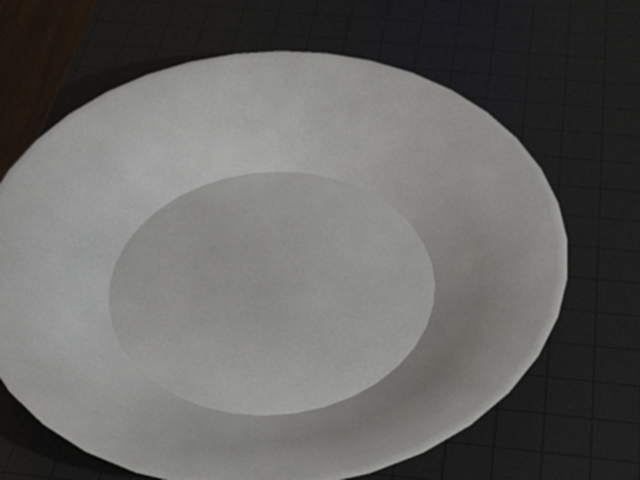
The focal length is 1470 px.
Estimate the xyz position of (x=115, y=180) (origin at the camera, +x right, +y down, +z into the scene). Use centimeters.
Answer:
(-6.7, -1.9, 47.7)

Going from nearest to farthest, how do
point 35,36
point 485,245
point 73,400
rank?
point 73,400 → point 485,245 → point 35,36

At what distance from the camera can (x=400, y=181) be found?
1.568 feet

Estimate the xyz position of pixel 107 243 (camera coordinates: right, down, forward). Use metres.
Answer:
(-0.067, 0.001, 0.465)

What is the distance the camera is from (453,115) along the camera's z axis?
1.570 ft

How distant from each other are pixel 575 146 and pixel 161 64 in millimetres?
153

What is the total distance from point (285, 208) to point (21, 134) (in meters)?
0.463

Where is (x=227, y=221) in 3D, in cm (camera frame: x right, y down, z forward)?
(-3.0, -0.6, 47.3)

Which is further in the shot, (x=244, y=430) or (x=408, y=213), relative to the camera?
(x=408, y=213)

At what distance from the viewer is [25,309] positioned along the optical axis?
1.418 ft

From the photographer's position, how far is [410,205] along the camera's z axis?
473mm

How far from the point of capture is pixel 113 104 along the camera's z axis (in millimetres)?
486

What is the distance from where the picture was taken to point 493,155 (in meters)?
0.467

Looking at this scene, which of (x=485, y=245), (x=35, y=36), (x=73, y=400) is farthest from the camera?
(x=35, y=36)

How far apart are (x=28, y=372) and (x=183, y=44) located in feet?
0.572

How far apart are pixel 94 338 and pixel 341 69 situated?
12.9 centimetres

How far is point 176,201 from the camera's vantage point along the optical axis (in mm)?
480

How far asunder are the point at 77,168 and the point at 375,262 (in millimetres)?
101

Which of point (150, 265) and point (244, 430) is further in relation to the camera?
point (150, 265)

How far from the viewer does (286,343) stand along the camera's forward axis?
437 millimetres

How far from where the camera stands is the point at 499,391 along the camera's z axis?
397 millimetres

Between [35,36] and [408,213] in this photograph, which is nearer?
[408,213]

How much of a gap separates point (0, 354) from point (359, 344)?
0.104 metres
